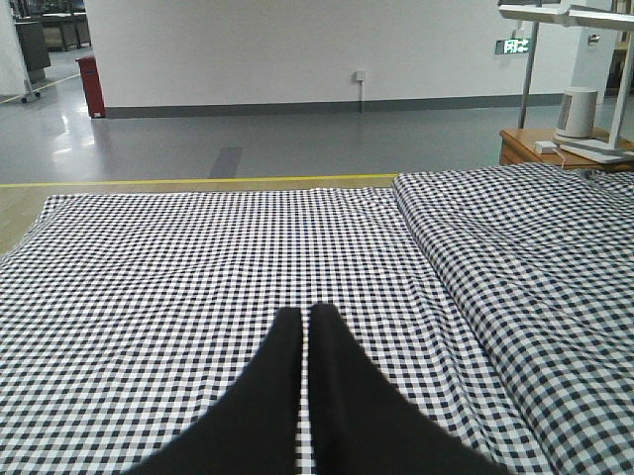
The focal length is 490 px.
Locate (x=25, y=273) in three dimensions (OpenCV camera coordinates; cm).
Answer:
(-60.8, 12.3, 107.6)

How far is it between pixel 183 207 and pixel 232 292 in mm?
495

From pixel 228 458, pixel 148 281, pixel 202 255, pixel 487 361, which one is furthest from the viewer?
pixel 202 255

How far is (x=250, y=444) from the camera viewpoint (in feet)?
0.212

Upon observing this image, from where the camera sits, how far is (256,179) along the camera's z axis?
3117mm

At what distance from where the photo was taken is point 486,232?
107.1cm

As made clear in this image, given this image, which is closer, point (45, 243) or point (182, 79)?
point (45, 243)

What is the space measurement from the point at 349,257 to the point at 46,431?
25.47 inches

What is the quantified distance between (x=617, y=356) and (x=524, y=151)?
130.8 centimetres

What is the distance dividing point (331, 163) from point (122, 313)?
2537 mm

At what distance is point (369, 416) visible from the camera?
72mm

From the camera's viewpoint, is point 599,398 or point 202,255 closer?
point 599,398

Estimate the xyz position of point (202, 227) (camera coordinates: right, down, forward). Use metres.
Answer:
(-0.264, 0.026, 1.261)

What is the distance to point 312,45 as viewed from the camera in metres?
4.427

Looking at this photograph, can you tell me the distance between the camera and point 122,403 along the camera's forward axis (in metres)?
0.708

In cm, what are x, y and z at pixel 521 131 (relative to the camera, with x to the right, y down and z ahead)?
(88.8, -35.4, 203.1)

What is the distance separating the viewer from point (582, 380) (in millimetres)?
622

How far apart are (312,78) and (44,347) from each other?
13.291 feet

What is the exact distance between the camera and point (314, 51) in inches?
175.35

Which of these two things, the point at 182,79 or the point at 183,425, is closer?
the point at 183,425

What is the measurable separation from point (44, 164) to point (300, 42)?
2.352 metres

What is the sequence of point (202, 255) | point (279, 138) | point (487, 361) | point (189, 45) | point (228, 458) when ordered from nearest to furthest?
1. point (228, 458)
2. point (487, 361)
3. point (202, 255)
4. point (279, 138)
5. point (189, 45)

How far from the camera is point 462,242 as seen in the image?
3.281ft
